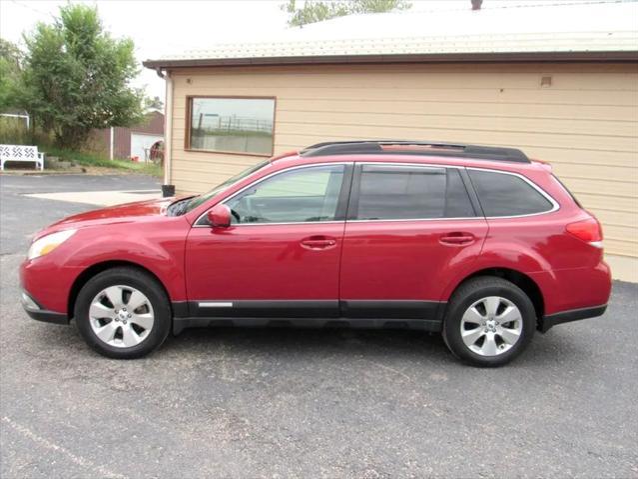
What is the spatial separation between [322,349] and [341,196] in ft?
4.25

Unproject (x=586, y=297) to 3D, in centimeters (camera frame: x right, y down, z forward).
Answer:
(209, 45, 392)

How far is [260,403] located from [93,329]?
1.44 metres

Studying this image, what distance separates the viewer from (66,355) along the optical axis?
3.87 meters

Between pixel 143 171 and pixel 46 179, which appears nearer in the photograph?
pixel 46 179

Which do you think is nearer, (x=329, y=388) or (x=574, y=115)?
(x=329, y=388)

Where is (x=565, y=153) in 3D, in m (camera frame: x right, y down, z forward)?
(3.70, -1.29, 7.54)

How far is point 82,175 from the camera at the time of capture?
19.4 m

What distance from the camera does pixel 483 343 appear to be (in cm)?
391

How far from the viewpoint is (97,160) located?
22478mm

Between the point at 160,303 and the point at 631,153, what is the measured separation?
6.80 metres

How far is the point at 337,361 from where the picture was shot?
3.97 metres

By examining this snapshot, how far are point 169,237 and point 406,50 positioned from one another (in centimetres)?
579

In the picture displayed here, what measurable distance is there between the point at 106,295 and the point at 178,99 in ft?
24.0

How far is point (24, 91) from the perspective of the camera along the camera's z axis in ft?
64.8

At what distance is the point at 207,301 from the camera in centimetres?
381

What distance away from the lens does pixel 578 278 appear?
12.7 ft

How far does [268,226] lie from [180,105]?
7290 millimetres

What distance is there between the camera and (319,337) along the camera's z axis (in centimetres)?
445

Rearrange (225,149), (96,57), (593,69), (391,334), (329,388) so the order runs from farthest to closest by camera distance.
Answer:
(96,57), (225,149), (593,69), (391,334), (329,388)

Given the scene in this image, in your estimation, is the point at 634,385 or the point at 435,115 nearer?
the point at 634,385

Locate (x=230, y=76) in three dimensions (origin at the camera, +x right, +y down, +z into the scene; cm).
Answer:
(-170, -312, 963)

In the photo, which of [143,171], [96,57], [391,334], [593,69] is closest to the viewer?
[391,334]
